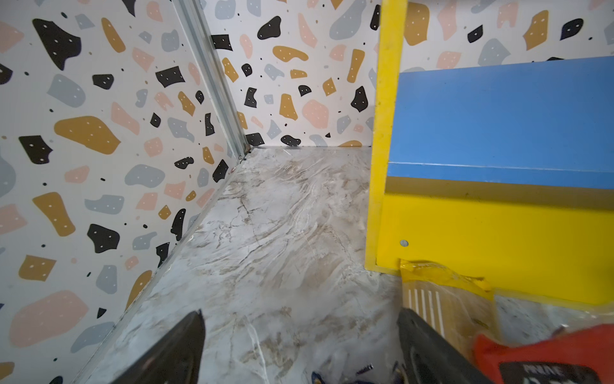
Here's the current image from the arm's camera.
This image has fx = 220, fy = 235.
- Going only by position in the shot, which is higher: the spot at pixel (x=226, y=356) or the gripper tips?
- the gripper tips
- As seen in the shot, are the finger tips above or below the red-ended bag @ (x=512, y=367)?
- above
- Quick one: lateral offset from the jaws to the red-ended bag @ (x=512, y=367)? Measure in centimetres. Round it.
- 13 cm to the right
